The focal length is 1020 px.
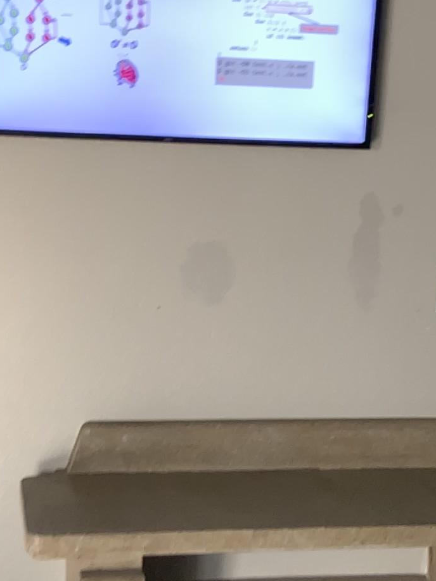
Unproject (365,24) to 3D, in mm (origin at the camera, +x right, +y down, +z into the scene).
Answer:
(444, -807, 3152)

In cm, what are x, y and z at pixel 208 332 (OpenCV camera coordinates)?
(-3, 13, 319)

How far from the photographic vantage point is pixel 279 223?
3200 mm

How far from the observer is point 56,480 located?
294 cm

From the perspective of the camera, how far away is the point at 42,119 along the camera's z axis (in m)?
2.92

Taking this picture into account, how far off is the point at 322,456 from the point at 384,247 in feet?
2.26

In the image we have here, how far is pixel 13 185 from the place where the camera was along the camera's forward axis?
2996 millimetres

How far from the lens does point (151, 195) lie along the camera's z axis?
309 centimetres

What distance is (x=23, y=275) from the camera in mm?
3035

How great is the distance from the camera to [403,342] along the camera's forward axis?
335 cm

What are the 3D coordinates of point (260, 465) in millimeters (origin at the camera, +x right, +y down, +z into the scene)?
(131, 540, 3147)

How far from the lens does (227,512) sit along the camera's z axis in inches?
112

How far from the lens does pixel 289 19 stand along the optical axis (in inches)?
121
